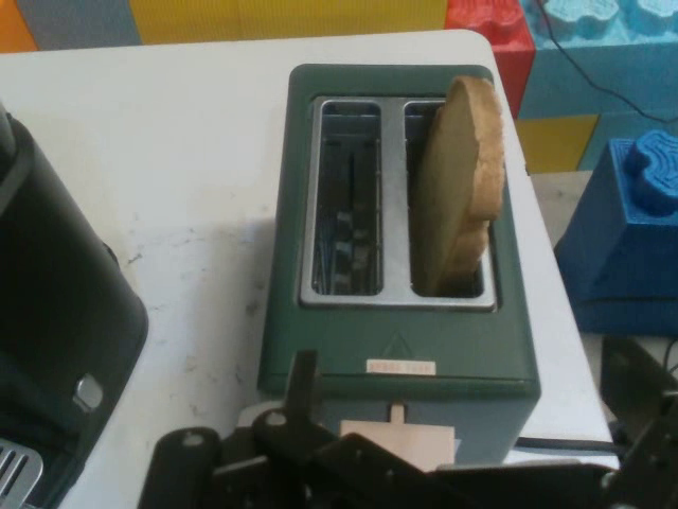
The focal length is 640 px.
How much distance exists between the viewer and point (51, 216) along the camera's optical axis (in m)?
0.338

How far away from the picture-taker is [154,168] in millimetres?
564

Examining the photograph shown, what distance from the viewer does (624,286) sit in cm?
94.6

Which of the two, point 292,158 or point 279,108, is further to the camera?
point 279,108

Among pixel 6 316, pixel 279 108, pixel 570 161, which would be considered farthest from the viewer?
pixel 570 161

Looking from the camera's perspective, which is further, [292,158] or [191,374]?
[191,374]

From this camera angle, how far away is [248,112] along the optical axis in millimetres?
602

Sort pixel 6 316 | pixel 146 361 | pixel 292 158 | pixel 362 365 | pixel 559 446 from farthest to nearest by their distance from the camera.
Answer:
pixel 146 361 → pixel 559 446 → pixel 292 158 → pixel 6 316 → pixel 362 365

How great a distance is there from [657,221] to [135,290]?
0.669 metres

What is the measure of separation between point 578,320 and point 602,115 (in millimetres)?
382

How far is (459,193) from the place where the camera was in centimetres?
31.1

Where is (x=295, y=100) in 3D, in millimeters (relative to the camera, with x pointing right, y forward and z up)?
(-27, 385, 92)

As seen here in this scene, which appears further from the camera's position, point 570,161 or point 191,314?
point 570,161

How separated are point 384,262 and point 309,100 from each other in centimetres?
12.3

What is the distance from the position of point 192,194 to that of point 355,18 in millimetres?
487

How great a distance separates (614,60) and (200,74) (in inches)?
28.95

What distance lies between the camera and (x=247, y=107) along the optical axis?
0.606 metres

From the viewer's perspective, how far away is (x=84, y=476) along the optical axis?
415mm

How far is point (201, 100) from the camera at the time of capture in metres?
0.611

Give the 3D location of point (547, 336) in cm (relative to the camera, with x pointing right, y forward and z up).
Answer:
(15.2, 47.4, -6.1)

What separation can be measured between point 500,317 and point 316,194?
0.375 feet

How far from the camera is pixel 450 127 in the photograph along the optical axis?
0.340m

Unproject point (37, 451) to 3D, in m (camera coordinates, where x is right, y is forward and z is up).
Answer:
(-0.186, 0.398, -0.122)
